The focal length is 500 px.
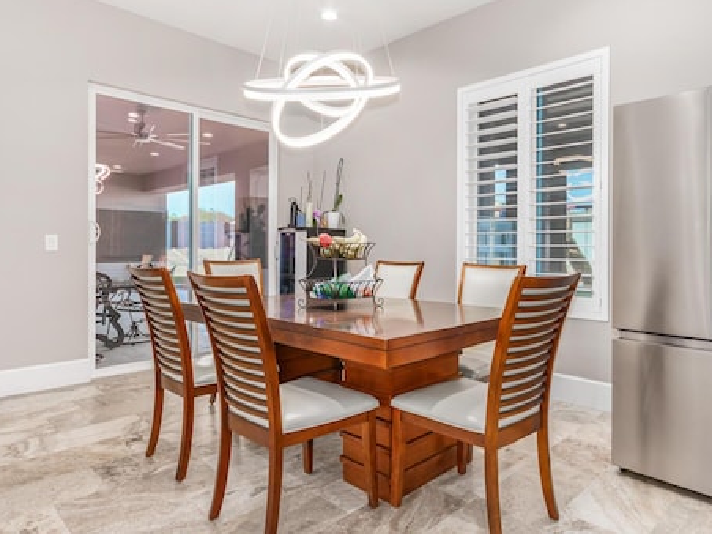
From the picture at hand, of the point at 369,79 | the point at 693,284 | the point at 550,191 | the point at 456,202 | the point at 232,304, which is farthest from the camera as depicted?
the point at 456,202

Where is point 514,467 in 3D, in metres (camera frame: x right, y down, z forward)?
(0.79, 0.98, 2.45)

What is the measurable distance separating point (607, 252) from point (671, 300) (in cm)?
111

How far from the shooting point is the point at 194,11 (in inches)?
164

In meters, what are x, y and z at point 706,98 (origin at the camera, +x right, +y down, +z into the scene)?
(1.51, -0.72, 1.99)

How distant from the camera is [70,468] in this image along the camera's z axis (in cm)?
255

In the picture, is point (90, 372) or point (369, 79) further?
point (90, 372)

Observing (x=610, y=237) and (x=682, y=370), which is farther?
(x=610, y=237)

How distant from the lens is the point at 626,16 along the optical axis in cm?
304

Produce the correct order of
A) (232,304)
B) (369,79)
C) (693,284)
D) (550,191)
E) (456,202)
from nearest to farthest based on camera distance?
(232,304) < (693,284) < (369,79) < (550,191) < (456,202)

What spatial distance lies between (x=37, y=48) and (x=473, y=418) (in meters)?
4.11

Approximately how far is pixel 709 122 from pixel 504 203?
5.93 ft

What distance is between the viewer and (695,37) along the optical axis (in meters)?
2.75

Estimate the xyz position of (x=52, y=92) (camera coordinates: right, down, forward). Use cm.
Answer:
(-232, -135, 391)

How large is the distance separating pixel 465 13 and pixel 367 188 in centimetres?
183

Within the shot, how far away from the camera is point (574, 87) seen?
10.8 ft

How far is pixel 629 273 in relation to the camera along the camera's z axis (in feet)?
7.45

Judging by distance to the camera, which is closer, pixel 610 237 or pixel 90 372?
pixel 610 237

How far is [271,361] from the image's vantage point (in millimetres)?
1728

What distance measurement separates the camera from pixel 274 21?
169 inches

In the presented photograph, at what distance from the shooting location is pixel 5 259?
3.77 meters

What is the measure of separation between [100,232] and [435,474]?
11.1 ft

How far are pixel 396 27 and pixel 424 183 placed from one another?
1.43 m
